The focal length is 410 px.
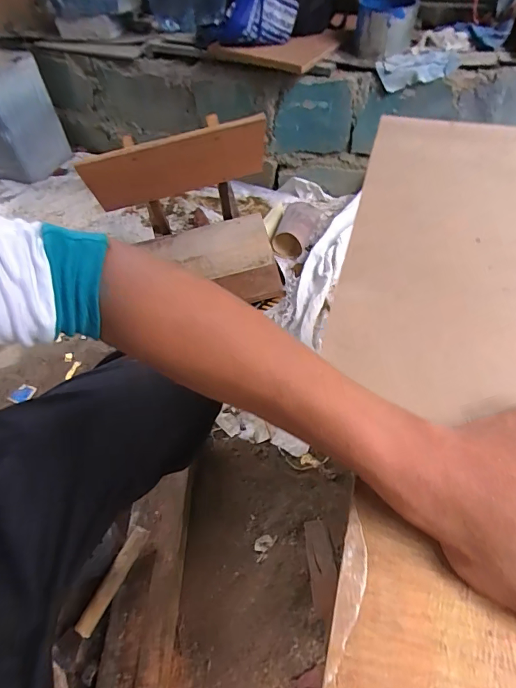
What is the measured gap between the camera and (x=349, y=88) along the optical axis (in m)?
1.14

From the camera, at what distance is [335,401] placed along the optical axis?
230 mm

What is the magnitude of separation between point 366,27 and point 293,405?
1293 mm

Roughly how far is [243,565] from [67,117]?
1.59 m

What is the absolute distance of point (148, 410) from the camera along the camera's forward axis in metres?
0.50

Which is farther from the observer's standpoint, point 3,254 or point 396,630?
point 3,254

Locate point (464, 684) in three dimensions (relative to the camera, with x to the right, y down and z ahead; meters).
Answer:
(0.096, 0.158, 0.193)

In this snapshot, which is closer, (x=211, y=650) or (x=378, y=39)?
(x=211, y=650)

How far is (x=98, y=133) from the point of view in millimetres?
1483

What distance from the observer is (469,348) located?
319 millimetres

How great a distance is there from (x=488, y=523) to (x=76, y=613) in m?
0.71

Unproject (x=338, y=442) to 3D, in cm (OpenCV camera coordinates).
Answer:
(4.3, 5.3, 22.3)

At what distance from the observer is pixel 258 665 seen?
642 mm

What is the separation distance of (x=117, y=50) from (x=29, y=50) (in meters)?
0.34

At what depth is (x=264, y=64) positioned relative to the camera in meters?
1.16

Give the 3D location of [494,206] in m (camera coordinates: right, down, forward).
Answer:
(0.234, -0.136, 0.409)

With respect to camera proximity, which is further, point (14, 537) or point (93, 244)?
point (14, 537)

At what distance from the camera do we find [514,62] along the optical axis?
3.537ft

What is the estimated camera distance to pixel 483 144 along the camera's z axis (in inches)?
18.70

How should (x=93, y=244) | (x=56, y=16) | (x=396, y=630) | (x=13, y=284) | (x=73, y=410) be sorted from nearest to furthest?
(x=396, y=630) < (x=13, y=284) < (x=93, y=244) < (x=73, y=410) < (x=56, y=16)

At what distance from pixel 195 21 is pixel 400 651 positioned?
1539 mm

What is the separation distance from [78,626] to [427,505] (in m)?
0.68

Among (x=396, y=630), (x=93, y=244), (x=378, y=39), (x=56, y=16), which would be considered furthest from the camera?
(x=56, y=16)
